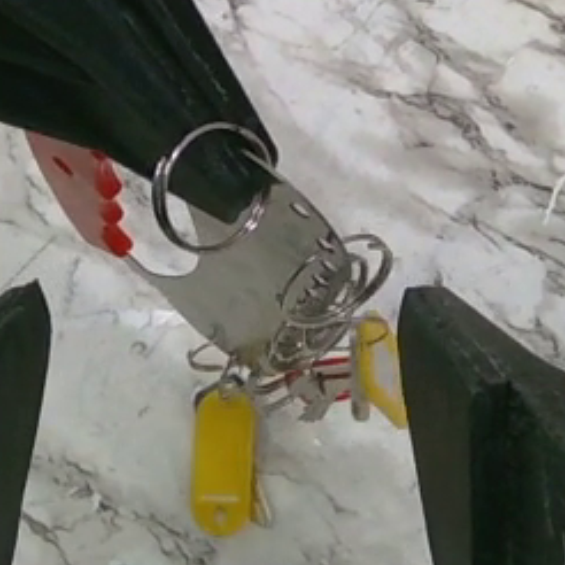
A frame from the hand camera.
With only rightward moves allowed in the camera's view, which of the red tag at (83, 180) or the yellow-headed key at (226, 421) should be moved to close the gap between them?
the red tag
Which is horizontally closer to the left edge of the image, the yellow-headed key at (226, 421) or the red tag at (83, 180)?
the red tag
